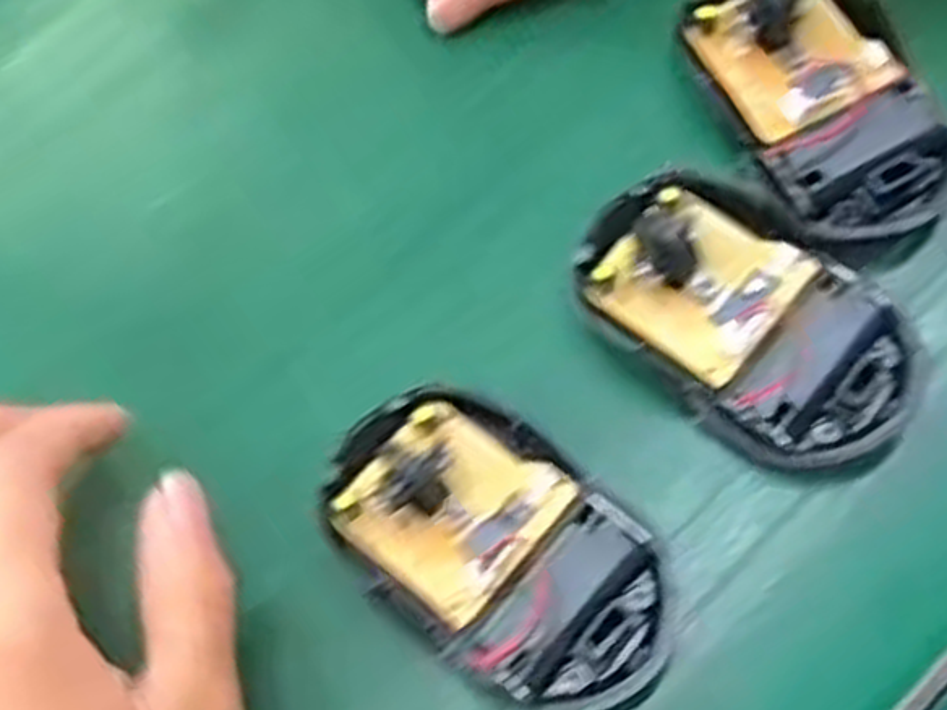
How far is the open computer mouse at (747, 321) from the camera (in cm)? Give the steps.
Endpoints: (609, 203), (894, 442)
Actual size ≈ 10.0 cm
Size in the image = √((894 − 609)² + (442 − 203)²) = 372 px
Focal length ≈ 1270 px
Depth = focal length × actual size / size in the image = 1270 × 10.0 / 372 = 34.1 cm
